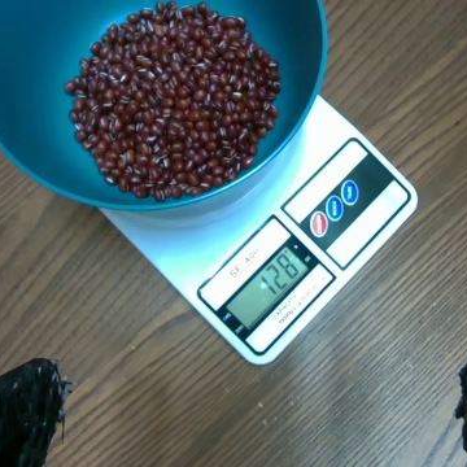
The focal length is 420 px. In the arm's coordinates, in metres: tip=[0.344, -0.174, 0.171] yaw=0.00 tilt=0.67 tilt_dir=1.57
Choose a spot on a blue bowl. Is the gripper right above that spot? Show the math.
Blue bowl: pixel (29, 36)
Going straight down, the gripper lands at: (263, 346)
Gap right in the image ~ -0.128 m
Gap up in the image ~ 0.163 m
Image right, in the arm's axes = (cos(yaw), sin(yaw)) = (cos(0.00), sin(0.00)) = (1.000, 0.000)
Image up, in the arm's axes = (-sin(yaw), cos(yaw)) = (0.000, 1.000)
Move = gap right * image right + gap up * image up = -0.128 * (1.000, 0.000) + 0.163 * (0.000, 1.000) = (-0.128, 0.163) m
Goal = tip + move = (0.344, -0.174) + (-0.128, 0.163) = (0.216, -0.011) m
Distance to move = sqrt((-0.128)**2 + 0.163**2) = 0.207 m
Lined up (within 0.02 m)? 0.207 >= 0.02, so no
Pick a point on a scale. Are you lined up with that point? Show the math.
Scale: pixel (262, 248)
Going straight down, the gripper lands at: (263, 346)
Gap right in the image ~ -0.001 m
Gap up in the image ~ 0.059 m
Image right, in the arm's axes = (cos(yaw), sin(yaw)) = (cos(0.00), sin(0.00)) = (1.000, 0.000)
Image up, in the arm's axes = (-sin(yaw), cos(yaw)) = (0.000, 1.000)
Move = gap right * image right + gap up * image up = -0.001 * (1.000, 0.000) + 0.059 * (0.000, 1.000) = (-0.001, 0.059) m
Goal = tip + move = (0.344, -0.174) + (-0.001, 0.059) = (0.343, -0.115) m
Distance to move = sqrt((-0.001)**2 + 0.059**2) = 0.059 m
Lined up (within 0.02 m)? 0.059 >= 0.02, so no
